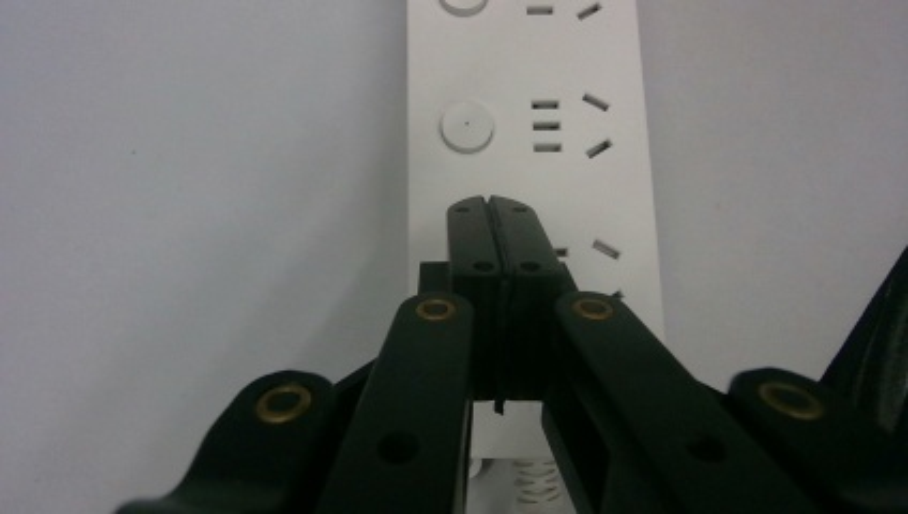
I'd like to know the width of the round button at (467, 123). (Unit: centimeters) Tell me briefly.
1.4cm wide.
